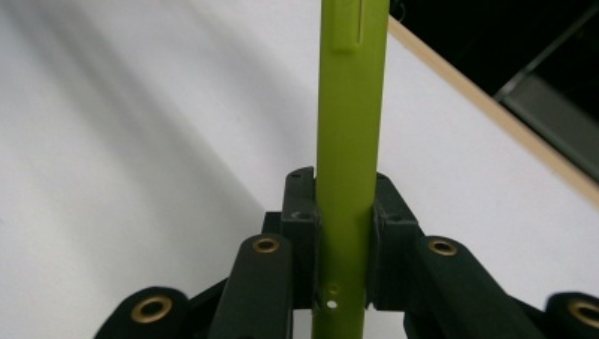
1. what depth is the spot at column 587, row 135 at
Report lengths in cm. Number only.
133.1
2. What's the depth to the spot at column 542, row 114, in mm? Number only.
1413
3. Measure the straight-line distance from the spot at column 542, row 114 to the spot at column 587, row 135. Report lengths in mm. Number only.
181
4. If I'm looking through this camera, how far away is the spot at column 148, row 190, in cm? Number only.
16.6
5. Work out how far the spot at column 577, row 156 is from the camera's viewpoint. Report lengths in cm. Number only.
138.3
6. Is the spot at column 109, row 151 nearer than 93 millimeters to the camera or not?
No
